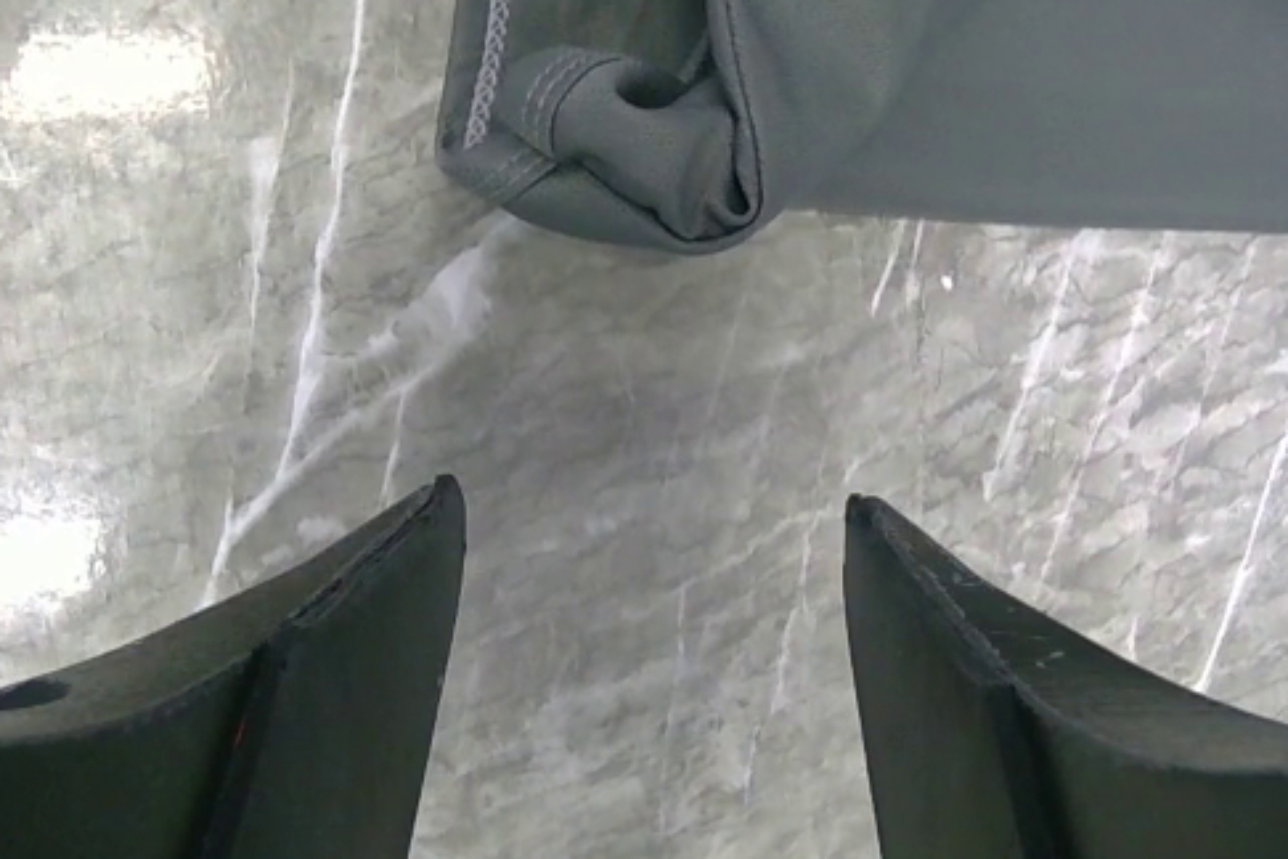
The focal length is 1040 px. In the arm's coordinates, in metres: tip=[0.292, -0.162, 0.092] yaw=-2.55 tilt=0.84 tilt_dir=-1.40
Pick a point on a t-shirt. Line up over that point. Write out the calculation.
T-shirt: pixel (1042, 14)
Where the gripper would land: (512, 425)
Gap right in the image ≈ 0.133 m
Gap up in the image ≈ 0.096 m
Image right, in the arm's axes = (cos(yaw), sin(yaw)) = (cos(-2.55), sin(-2.55)) = (-0.830, -0.558)
Image up, in the arm's axes = (-sin(yaw), cos(yaw)) = (0.558, -0.830)
Move = gap right * image right + gap up * image up = 0.133 * (-0.830, -0.558) + 0.096 * (0.558, -0.830) = (-0.057, -0.154) m
Target = tip + move = (0.292, -0.162) + (-0.057, -0.154) = (0.235, -0.316) m
Length of the move = sqrt((-0.057)^2 + (-0.154)^2) = 0.164 m
Lined up to begin with (within 0.02 m)? 0.164 >= 0.02, so no
